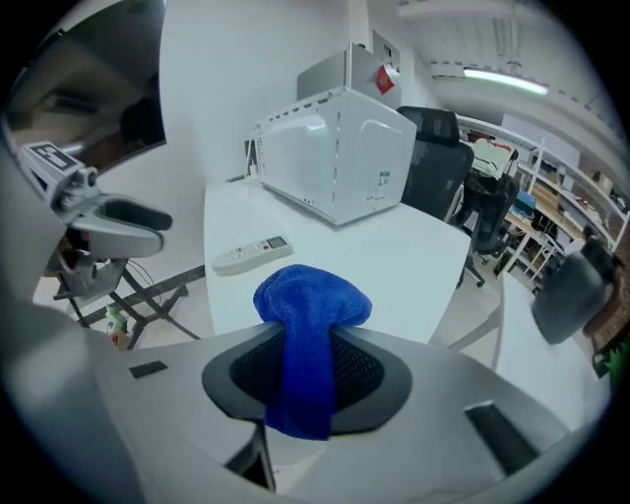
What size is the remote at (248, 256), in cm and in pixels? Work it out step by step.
Actual size ~ 12.7 cm
Edges: (213, 270), (287, 241)
Apparent size = sqrt((287 - 213)**2 + (270 - 241)**2) = 79 px
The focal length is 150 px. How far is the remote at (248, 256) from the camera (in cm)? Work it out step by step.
Depth = focal length * actual size / apparent size = 150 * 12.7 / 79 = 24.1 cm
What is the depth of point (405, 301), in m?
0.176
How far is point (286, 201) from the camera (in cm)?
45.5
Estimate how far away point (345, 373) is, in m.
0.072
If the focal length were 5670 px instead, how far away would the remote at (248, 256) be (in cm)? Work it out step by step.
Depth = focal length * actual size / apparent size = 5670 * 12.7 / 79 = 911.5 cm
